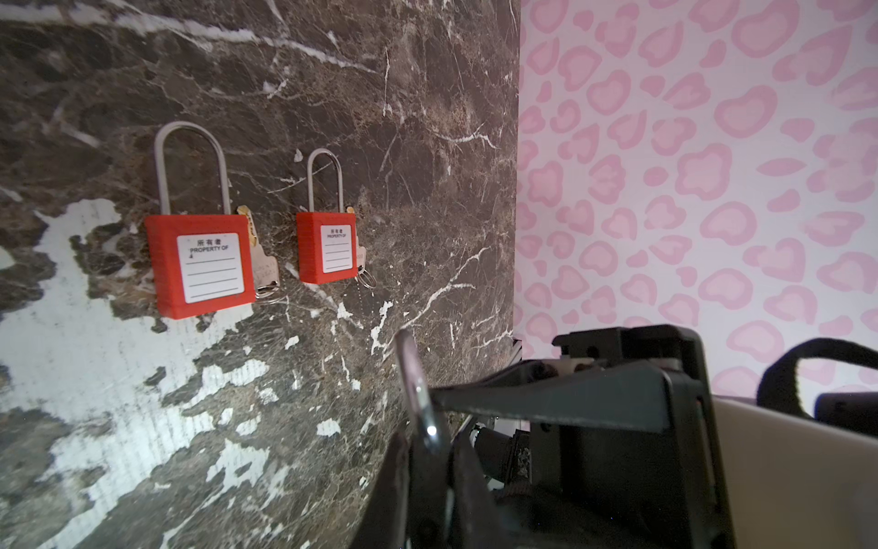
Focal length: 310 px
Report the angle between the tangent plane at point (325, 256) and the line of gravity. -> 85 deg.
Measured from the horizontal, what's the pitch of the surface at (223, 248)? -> 1 deg.
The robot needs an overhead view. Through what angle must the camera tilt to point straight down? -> 60 deg.
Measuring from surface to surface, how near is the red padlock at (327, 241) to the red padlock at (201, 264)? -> 4 centimeters.
